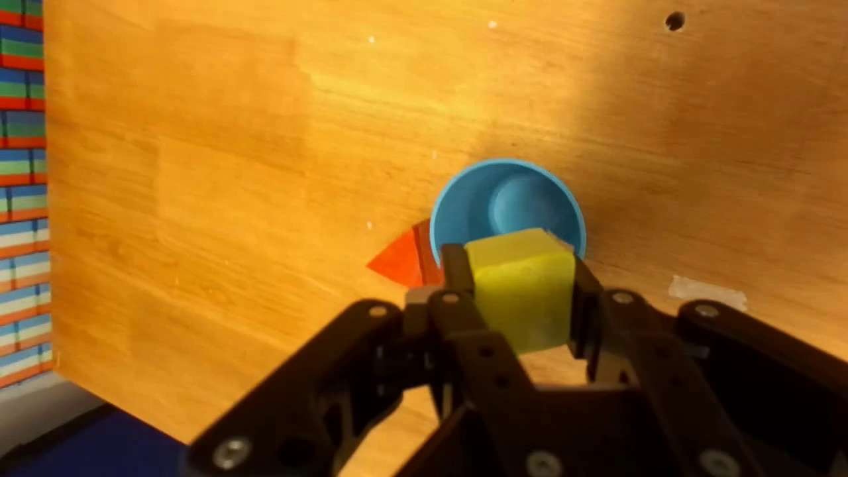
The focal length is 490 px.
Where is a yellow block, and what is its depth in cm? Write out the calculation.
Pixel: (523, 299)
Opposite edges: (516, 232), (537, 351)
Span in the image = √((537 − 516)² + (351 − 232)²) = 121 px
Physical span ≈ 3.9 cm
Distance = focal length × physical span / span in the image = 490 × 3.9 / 121 = 15.8 cm
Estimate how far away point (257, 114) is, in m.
0.399
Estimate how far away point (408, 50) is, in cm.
33.5
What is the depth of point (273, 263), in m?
0.423
